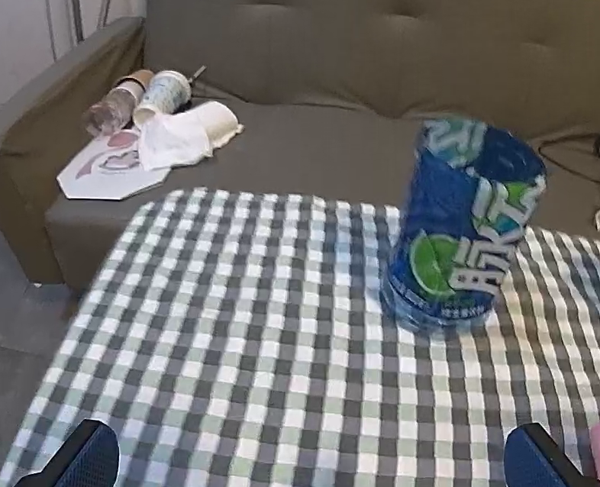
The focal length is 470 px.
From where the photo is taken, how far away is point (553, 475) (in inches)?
3.01

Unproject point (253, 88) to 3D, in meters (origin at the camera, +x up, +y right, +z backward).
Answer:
(0.350, -0.103, -1.013)

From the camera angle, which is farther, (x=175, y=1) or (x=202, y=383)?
(x=175, y=1)

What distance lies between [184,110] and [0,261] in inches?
24.46

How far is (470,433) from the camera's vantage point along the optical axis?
0.211 metres

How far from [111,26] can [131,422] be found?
3.510ft

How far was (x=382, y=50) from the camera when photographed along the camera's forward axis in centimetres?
94.5

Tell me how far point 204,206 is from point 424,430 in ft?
0.734

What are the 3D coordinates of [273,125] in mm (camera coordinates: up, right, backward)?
(238, -53, -925)

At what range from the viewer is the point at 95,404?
211 mm

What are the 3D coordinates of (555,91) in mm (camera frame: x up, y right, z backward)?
(363, 577, -924)

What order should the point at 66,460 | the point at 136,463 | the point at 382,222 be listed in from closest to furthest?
the point at 66,460 → the point at 136,463 → the point at 382,222

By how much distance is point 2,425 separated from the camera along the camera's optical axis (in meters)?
0.711

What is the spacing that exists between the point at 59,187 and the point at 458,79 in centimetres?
83.6

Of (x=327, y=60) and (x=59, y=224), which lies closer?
(x=59, y=224)

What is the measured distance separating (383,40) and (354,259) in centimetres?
78.3

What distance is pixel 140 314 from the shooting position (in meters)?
0.262

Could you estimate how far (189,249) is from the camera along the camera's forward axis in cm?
31.0

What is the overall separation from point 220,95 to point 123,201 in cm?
40.7

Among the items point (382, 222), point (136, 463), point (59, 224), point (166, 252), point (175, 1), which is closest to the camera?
point (136, 463)

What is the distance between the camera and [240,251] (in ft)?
1.019

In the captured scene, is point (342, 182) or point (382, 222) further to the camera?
point (342, 182)

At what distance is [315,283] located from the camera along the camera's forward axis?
291mm
